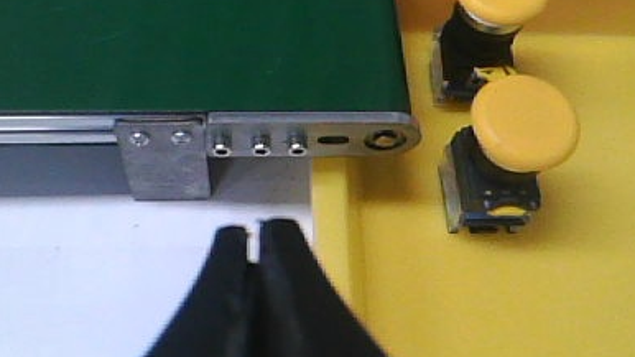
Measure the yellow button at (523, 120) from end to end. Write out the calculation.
True span ≈ 3.5 cm
Edge pixels: (503, 79), (547, 168)
Span in the image = sqrt((547 - 503)^2 + (168 - 79)^2) = 99 px
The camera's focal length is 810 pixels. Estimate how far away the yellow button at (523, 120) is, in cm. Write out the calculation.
Depth = focal length * true span / span in the image = 810 * 3.5 / 99 = 28.6 cm
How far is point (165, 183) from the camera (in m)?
0.338
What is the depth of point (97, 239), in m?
0.344
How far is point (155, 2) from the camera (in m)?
0.323
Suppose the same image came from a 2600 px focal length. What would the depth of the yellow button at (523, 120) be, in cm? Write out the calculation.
Depth = focal length * true span / span in the image = 2600 * 3.5 / 99 = 91.9 cm
